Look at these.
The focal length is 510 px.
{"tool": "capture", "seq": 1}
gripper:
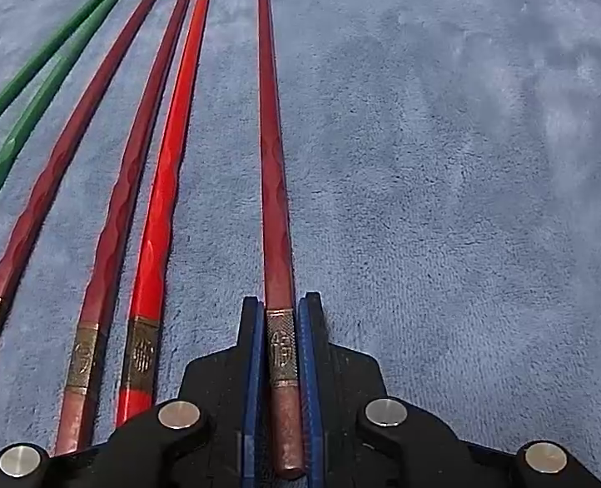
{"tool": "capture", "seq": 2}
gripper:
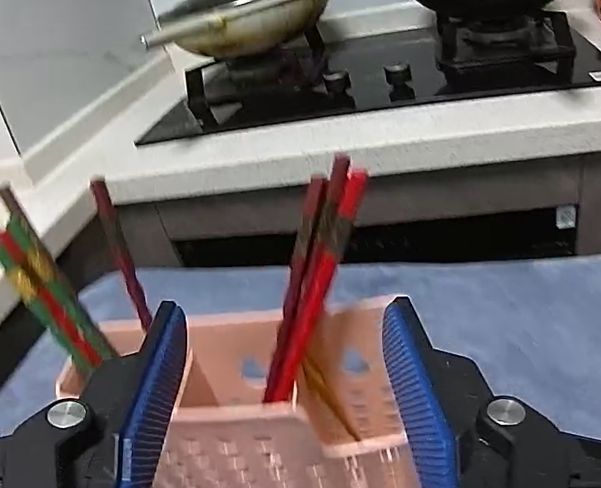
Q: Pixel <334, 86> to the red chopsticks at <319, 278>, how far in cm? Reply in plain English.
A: About 54.9 cm.
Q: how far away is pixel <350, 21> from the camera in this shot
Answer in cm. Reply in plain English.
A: Estimated at 104.5 cm.
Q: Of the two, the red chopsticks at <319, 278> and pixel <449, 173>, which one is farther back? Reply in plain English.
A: Pixel <449, 173> sits farther back.
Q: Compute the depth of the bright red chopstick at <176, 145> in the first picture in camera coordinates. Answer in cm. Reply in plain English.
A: It's 16.3 cm away.
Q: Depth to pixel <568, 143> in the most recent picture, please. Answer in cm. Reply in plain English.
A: 54.2 cm.
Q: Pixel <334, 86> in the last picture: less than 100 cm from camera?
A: Yes.
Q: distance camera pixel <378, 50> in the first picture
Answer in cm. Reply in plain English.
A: It's about 18.1 cm away.
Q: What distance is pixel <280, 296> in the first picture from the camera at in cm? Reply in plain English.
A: Roughly 12.9 cm from the viewpoint.
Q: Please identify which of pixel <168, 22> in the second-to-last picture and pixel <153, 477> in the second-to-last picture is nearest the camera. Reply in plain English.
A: The closer one is pixel <153, 477> in the second-to-last picture.
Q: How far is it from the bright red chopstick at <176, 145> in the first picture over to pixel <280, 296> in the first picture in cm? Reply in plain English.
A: Close to 6.6 cm.
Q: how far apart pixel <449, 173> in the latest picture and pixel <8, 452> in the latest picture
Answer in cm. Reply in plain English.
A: roughly 60.0 cm
